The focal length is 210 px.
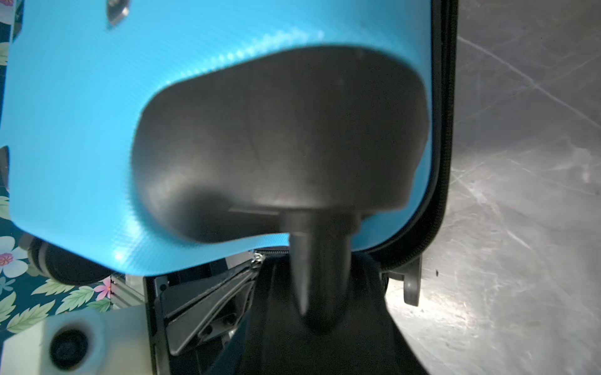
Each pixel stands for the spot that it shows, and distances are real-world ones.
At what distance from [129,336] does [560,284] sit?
0.344m

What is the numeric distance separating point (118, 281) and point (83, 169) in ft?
2.486

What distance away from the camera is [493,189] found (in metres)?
0.197

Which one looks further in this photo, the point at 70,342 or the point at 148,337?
the point at 148,337

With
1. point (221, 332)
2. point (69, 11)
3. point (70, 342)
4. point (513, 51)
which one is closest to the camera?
point (69, 11)

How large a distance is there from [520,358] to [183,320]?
29.2cm

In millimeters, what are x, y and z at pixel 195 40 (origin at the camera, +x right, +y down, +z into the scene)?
(-27, -29, 47)

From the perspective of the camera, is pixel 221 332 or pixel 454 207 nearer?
pixel 221 332

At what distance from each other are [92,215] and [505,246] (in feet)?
0.909

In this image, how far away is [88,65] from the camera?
55 mm

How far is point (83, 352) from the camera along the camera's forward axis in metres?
0.123

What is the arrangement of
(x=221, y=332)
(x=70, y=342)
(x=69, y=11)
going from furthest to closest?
(x=221, y=332), (x=70, y=342), (x=69, y=11)

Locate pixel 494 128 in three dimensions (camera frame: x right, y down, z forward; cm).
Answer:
(16.7, -4.6, 19.7)

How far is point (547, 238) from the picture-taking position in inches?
7.07

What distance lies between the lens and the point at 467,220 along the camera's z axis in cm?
20.7

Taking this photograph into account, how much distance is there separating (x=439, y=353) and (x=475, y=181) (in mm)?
172

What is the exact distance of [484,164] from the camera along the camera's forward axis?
20.0 cm

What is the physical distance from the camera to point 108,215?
5.9 cm

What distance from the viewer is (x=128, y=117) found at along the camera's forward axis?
5.2 cm

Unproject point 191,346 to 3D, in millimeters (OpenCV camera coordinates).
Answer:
(-94, 118, 160)

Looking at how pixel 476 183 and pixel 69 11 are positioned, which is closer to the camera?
pixel 69 11

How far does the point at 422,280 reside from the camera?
0.226 metres

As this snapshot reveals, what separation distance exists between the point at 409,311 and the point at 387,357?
20.3 centimetres
